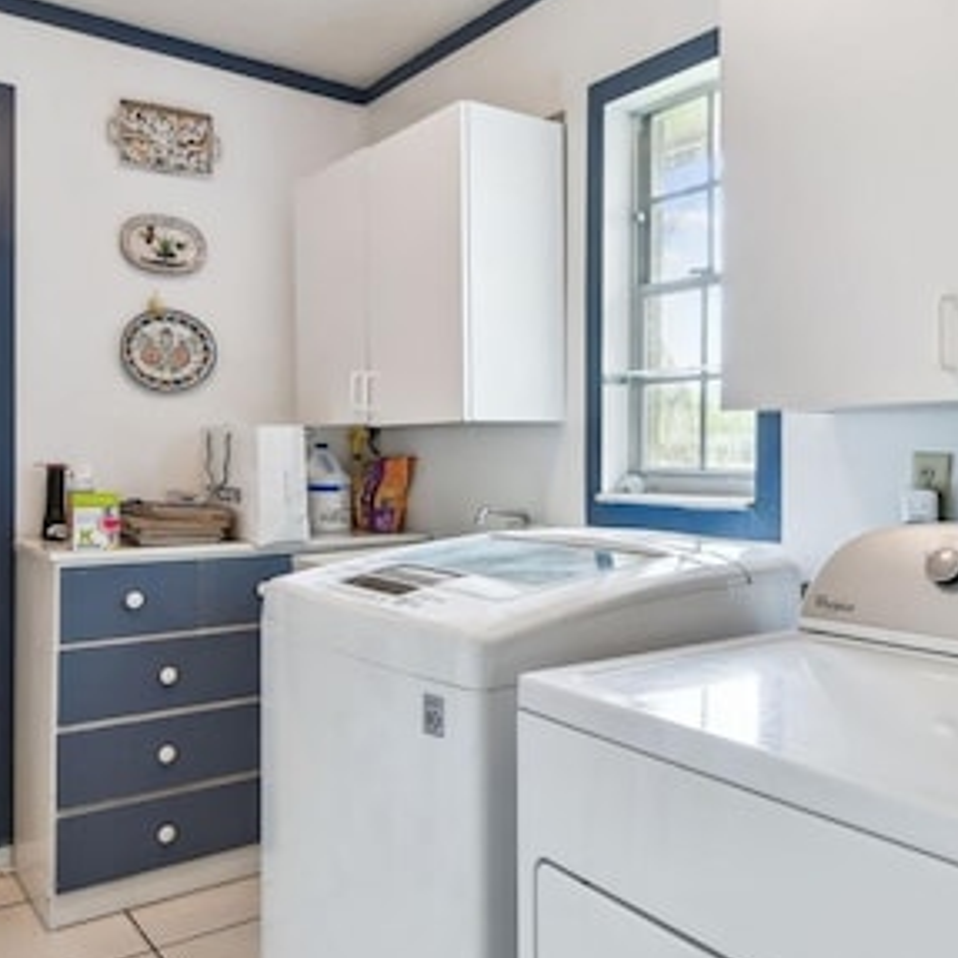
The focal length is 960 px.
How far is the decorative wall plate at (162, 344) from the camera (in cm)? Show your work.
Edges: (118, 349), (217, 349)
Physical size ≈ 32.0 cm
Apparent size = 217 − 118 = 99 px
Depth = focal length × physical size ÷ apparent size = 960 × 32.0 ÷ 99 = 310.3 cm
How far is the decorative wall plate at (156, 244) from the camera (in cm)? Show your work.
Edges: (117, 244), (207, 244)
Physical size ≈ 29.1 cm
Apparent size = 207 − 117 = 90 px
Depth = focal length × physical size ÷ apparent size = 960 × 29.1 ÷ 90 = 310.4 cm
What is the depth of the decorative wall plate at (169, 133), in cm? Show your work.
Edges: (108, 129), (217, 149)
Physical size ≈ 35.6 cm
Apparent size = √((217 − 108)² + (149 − 129)²) = 111 px
Depth = focal length × physical size ÷ apparent size = 960 × 35.6 ÷ 111 = 307.9 cm
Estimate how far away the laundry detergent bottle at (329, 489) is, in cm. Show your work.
Edges: (326, 442), (327, 536)
Physical size ≈ 29.8 cm
Apparent size = √((327 − 326)² + (536 − 442)²) = 94 px
Depth = focal length × physical size ÷ apparent size = 960 × 29.8 ÷ 94 = 304.3 cm
